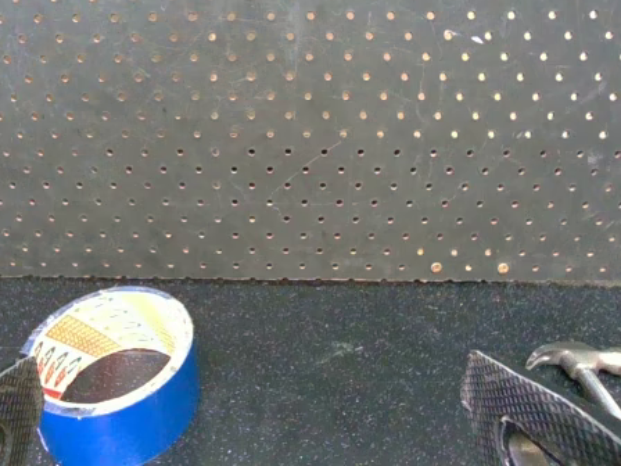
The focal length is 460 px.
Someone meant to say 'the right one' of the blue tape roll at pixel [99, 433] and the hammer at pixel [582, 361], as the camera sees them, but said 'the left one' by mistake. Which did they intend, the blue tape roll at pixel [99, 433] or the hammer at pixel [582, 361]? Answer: the hammer
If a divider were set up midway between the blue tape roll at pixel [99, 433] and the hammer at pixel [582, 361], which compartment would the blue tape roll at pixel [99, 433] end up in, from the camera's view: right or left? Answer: left
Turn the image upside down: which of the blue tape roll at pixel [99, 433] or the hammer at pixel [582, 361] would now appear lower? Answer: the hammer
